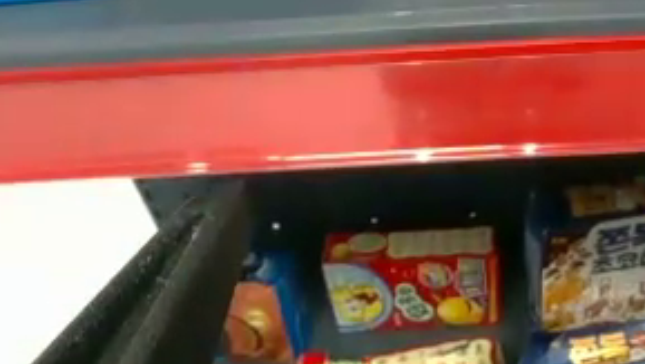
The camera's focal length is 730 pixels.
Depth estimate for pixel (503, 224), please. Depth: 67 centimeters.
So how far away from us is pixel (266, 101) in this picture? Pixel (266, 101) sits about 27 centimeters away.
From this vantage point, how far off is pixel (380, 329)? That's 65 centimeters.
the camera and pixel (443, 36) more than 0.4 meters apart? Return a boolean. false
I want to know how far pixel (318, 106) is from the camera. It's about 27 centimeters away.
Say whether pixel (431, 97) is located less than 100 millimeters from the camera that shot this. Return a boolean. false
